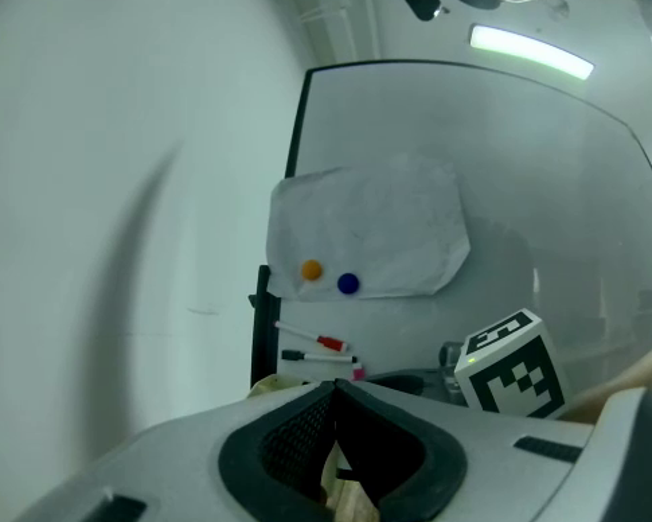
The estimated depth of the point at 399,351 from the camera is 9.3 inches.
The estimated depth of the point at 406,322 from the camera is 9.7 inches.
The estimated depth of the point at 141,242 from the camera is 14.3 inches.
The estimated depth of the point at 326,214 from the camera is 12.1 inches.
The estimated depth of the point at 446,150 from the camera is 12.0 inches.
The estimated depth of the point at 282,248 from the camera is 12.1 inches.
